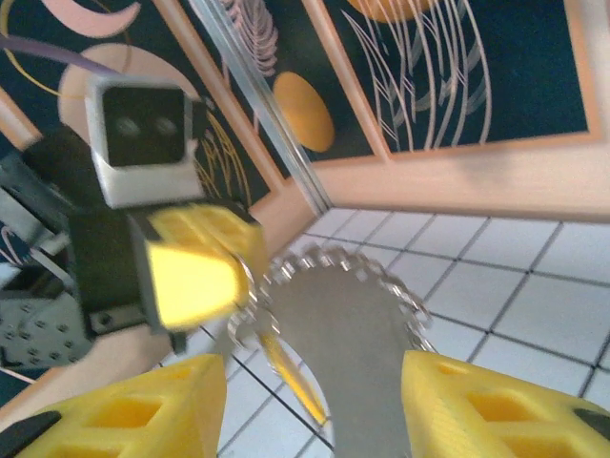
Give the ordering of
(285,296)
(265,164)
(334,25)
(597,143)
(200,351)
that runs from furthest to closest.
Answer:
(265,164), (200,351), (334,25), (597,143), (285,296)

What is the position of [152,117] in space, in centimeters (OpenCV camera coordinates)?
(-7.5, -5.7, 18.6)

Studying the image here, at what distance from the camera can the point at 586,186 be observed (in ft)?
1.531

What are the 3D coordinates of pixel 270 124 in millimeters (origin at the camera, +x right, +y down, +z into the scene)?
(-78, -245, 851)

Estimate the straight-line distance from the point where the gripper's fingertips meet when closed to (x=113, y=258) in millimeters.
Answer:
136

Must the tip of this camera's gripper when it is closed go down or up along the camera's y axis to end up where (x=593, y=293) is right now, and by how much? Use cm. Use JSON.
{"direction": "down", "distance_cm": 2.9}

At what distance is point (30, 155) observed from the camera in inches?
9.05

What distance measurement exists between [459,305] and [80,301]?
0.420m

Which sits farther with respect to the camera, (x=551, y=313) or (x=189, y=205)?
(x=551, y=313)

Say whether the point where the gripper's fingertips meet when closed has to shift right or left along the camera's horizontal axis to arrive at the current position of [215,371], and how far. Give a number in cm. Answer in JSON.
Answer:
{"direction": "left", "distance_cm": 2.3}

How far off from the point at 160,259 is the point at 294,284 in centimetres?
5.3

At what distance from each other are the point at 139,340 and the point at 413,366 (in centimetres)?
77.1

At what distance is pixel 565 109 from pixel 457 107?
0.133 m

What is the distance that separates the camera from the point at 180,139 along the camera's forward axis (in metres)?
0.198

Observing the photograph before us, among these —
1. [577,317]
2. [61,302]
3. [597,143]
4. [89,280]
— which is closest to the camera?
[89,280]

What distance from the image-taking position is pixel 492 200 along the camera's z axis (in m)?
0.584

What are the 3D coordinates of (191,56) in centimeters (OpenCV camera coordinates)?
(-23.0, -35.7, 75.8)

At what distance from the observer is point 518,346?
1.261 feet

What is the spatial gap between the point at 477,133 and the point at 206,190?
0.530 metres

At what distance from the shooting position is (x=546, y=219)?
1.705ft

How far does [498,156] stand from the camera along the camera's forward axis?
530mm

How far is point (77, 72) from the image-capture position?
25.81 inches

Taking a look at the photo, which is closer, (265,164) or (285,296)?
(285,296)

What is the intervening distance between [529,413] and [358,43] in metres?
0.606

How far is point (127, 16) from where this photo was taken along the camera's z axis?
68.9 centimetres

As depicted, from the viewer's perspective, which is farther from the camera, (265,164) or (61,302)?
(265,164)

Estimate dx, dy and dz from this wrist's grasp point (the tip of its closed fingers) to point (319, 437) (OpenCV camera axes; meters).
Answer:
(0.015, 0.191, 0.321)
